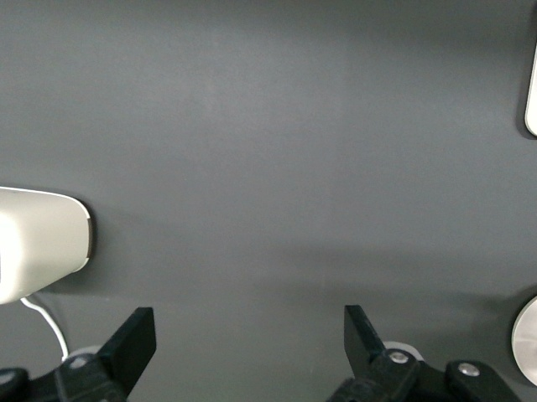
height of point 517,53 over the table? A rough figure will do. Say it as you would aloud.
zero inches
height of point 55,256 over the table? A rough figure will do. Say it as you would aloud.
four inches
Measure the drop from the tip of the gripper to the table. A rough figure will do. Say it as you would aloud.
fifteen inches
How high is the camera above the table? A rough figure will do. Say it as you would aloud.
twenty-one inches
